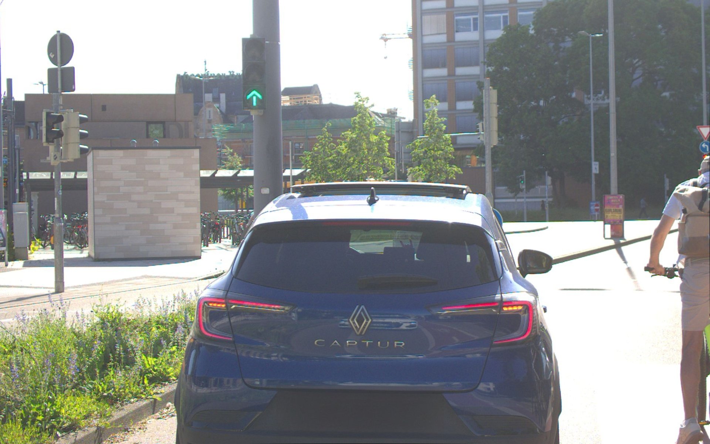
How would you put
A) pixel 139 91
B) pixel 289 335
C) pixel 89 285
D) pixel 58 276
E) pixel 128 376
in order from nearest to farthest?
pixel 289 335 < pixel 128 376 < pixel 89 285 < pixel 58 276 < pixel 139 91

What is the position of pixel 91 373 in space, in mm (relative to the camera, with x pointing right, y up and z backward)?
(-1890, -1119, -9161)

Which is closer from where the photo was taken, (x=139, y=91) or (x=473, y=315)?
(x=473, y=315)

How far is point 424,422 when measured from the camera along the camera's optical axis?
5457 millimetres

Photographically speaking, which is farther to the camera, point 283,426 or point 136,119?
point 136,119

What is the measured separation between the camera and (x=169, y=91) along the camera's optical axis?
230 feet

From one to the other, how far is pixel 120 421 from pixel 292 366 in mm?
2959

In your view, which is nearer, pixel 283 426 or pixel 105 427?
pixel 283 426

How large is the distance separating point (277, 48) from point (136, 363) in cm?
534

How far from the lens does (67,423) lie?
24.6 ft

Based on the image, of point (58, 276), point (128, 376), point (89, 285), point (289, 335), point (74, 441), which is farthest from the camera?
point (58, 276)

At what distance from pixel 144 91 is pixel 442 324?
215 ft

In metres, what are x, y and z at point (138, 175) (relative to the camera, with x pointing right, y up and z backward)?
(-5.45, 1.06, -32.27)

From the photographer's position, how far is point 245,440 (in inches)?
215

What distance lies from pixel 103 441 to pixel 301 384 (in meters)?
2.60

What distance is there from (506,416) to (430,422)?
1.07ft

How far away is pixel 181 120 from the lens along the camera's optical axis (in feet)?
230

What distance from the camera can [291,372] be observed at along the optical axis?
541cm

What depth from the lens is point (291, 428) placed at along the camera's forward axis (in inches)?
214

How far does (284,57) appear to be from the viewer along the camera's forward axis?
566 inches

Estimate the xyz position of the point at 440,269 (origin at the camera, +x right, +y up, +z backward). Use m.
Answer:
(0.38, -0.22, -5.54)

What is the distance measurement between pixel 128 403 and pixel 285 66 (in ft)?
21.5

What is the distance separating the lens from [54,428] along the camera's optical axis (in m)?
7.45
